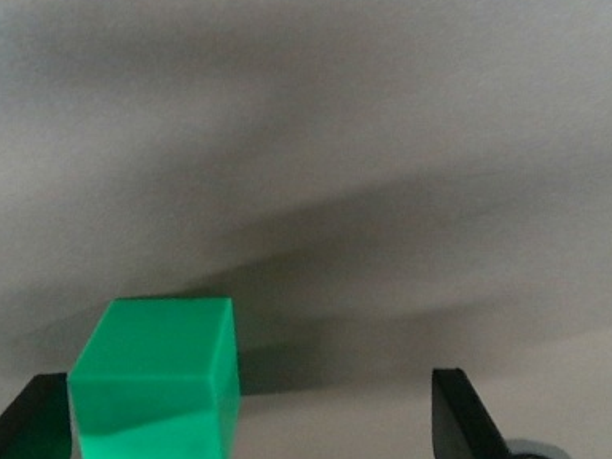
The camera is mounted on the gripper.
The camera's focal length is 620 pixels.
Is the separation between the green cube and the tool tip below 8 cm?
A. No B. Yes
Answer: B
